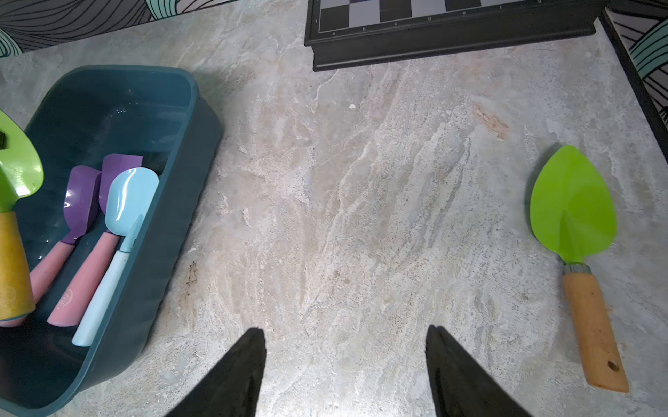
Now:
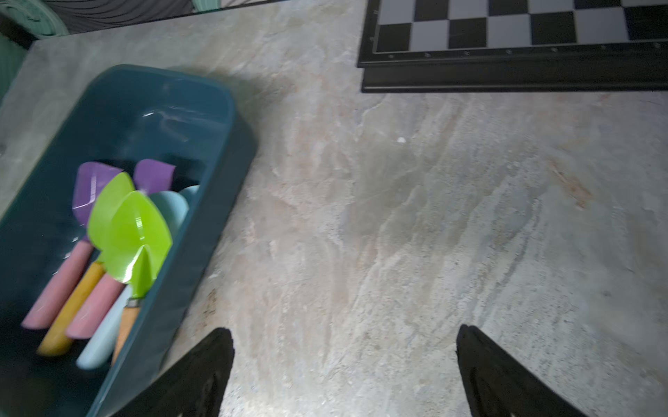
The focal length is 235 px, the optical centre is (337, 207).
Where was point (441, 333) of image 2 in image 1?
[399, 258]
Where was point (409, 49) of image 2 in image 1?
[349, 26]
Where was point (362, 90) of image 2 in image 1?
[314, 68]
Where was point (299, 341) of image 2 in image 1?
[278, 290]
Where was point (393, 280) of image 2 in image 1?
[355, 223]
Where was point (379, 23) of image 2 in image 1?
[321, 7]
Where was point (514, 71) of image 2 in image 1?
[438, 36]
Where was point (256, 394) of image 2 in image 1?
hidden
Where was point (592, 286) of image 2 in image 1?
[515, 198]
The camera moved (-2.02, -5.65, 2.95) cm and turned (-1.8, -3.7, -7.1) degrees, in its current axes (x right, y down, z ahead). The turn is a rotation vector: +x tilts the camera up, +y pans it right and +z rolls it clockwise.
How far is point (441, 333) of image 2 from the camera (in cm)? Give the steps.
Match in image 1: (399, 258)
Lens distortion: small, but non-square pixels can throw off triangulation
Depth ~ 21.5 cm
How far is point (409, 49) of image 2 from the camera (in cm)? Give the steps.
Match in image 1: (349, 26)
Lens distortion: small, but non-square pixels can throw off triangulation
Depth ~ 26.2 cm
